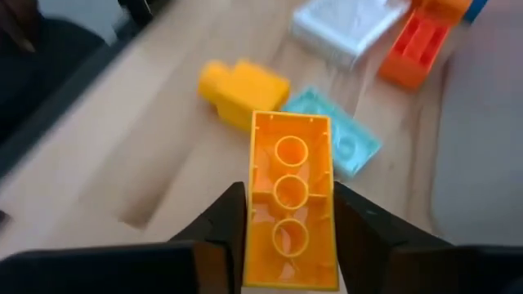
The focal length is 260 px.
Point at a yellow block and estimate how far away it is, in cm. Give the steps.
Location: (243, 88)
Edge pixels: (226, 121), (255, 64)
Size in pixels = √((255 − 226)² + (121 − 64)²) = 64 px
Actual size ≈ 4.1 cm
Depth = focal length × actual size ÷ size in pixels = 260 × 4.1 ÷ 64 = 16.7 cm
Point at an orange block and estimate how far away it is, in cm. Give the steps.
Location: (405, 68)
Edge pixels: (396, 41), (434, 60)
Size in pixels = √((434 − 396)² + (60 − 41)²) = 42 px
Actual size ≈ 3.1 cm
Depth = focal length × actual size ÷ size in pixels = 260 × 3.1 ÷ 42 = 19.2 cm
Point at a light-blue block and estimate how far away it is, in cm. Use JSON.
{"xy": [356, 145], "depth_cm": 16.1}
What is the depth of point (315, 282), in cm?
8.7
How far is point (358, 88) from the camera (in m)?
0.201
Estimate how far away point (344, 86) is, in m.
0.201
